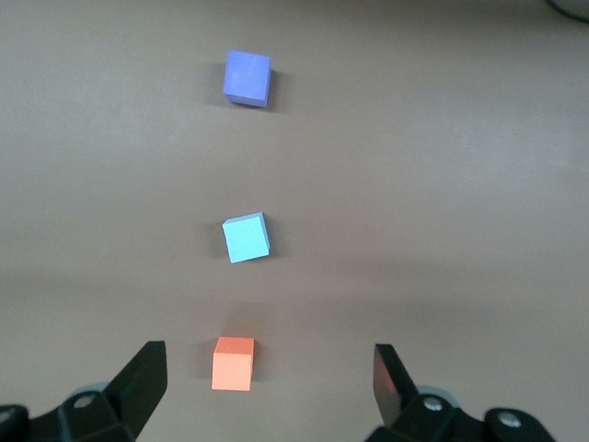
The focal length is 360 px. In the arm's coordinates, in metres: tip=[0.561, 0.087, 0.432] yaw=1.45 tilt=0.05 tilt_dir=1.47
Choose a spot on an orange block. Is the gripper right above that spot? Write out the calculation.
Orange block: pixel (234, 352)
Going straight down, the gripper lands at: (276, 228)
Gap right in the image ≈ -0.072 m
Gap up in the image ≈ -0.196 m
Image right, in the arm's axes = (cos(yaw), sin(yaw)) = (cos(1.45), sin(1.45)) = (0.121, 0.993)
Image up, in the arm's axes = (-sin(yaw), cos(yaw)) = (-0.993, 0.121)
Move = gap right * image right + gap up * image up = -0.072 * (0.121, 0.993) + (-0.196) * (-0.993, 0.121) = (0.186, -0.095) m
Target = tip + move = (0.561, 0.087) + (0.186, -0.095) = (0.747, -0.008) m
Distance to move = sqrt(0.186^2 + (-0.095)^2) = 0.209 m
Lined up (within 0.02 m)? 0.209 >= 0.02, so no
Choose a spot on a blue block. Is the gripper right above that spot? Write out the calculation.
Blue block: pixel (246, 87)
Going straight down, the gripper lands at: (276, 228)
Gap right in the image ≈ -0.038 m
Gap up in the image ≈ 0.213 m
Image right, in the arm's axes = (cos(yaw), sin(yaw)) = (cos(1.45), sin(1.45)) = (0.121, 0.993)
Image up, in the arm's axes = (-sin(yaw), cos(yaw)) = (-0.993, 0.121)
Move = gap right * image right + gap up * image up = -0.038 * (0.121, 0.993) + 0.213 * (-0.993, 0.121) = (-0.216, -0.012) m
Target = tip + move = (0.561, 0.087) + (-0.216, -0.012) = (0.345, 0.075) m
Distance to move = sqrt((-0.216)^2 + (-0.012)^2) = 0.216 m
Lined up (within 0.02 m)? 0.216 >= 0.02, so no
